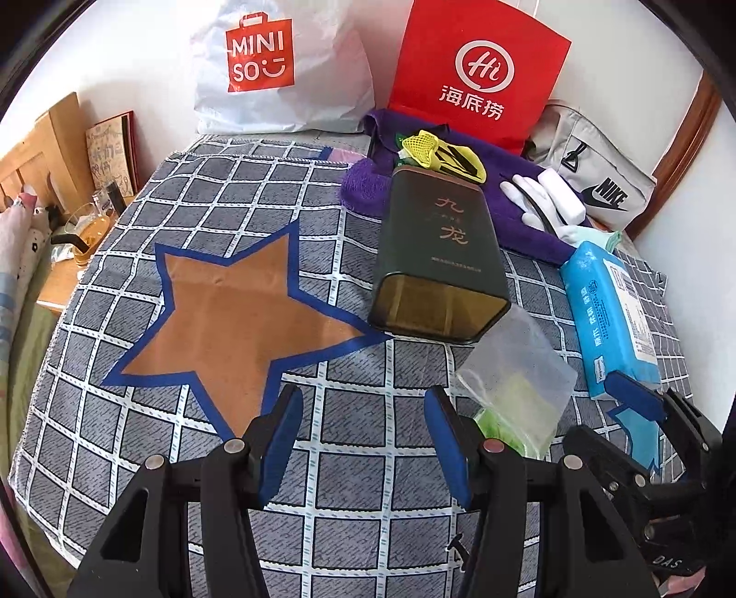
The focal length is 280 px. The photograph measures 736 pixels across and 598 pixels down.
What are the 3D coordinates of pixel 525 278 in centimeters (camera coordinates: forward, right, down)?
(24.7, 16.1, -4.1)

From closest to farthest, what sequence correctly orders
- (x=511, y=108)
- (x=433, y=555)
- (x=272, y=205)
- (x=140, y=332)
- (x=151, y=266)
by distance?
(x=433, y=555) → (x=140, y=332) → (x=151, y=266) → (x=272, y=205) → (x=511, y=108)

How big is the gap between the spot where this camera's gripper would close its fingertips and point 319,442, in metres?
0.046

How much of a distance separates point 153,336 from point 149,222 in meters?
0.131

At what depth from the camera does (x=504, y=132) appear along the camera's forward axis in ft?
1.059

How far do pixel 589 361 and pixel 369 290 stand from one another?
0.221 metres

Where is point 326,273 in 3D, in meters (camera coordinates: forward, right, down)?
(0.206, -0.027, -0.035)

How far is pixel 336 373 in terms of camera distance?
0.568ft

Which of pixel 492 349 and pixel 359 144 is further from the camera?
pixel 359 144

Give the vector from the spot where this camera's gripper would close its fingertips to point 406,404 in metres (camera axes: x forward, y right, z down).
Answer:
(0.041, 0.027, 0.018)

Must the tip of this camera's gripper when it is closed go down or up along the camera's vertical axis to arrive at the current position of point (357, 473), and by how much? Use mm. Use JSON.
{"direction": "down", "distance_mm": 52}

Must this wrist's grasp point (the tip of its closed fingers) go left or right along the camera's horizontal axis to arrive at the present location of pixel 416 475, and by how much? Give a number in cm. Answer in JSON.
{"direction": "right", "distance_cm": 3.1}

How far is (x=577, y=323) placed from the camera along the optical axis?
23.1 centimetres

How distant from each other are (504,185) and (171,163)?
42.8 cm

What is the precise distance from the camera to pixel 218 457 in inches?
2.67

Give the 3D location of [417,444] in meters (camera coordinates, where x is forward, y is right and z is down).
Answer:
(0.157, 0.033, 0.075)

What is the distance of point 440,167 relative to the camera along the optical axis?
0.822 ft

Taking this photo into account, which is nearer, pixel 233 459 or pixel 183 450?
pixel 233 459

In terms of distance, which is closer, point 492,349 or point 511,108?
point 492,349

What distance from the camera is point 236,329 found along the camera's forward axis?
0.173 meters

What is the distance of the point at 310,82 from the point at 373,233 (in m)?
0.207

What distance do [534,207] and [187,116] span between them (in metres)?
0.651

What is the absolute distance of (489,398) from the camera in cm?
16.2

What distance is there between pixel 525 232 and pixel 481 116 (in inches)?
8.84

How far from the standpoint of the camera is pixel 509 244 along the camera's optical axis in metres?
0.256

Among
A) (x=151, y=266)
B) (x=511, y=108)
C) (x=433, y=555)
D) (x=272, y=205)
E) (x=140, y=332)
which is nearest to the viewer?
(x=433, y=555)

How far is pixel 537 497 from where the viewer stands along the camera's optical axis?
0.201 ft
